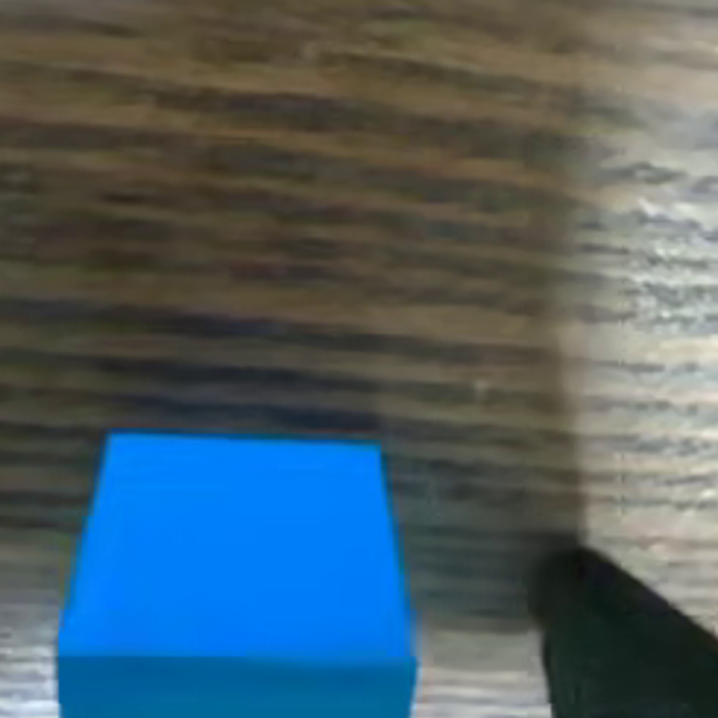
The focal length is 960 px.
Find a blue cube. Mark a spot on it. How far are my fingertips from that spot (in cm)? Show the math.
Where the fingertips would meet: at (244, 598), depth ≈ 9.9 cm
Blue cube: at (235, 649), depth ≈ 6.8 cm
Ahead = object depth − fingertip depth = 6.8 − 9.9 = -3.1 cm
Right of the fingertips ≈ -0.1 cm
Down from the fingertips ≈ -0.6 cm
Straight-line distance = √(ahead² + right² + down²) = √((-3.1)² + (-0.1)² + (-0.6)²) = 3.2 cm
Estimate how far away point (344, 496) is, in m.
0.083
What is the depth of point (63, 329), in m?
0.085
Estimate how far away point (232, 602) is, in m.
0.072
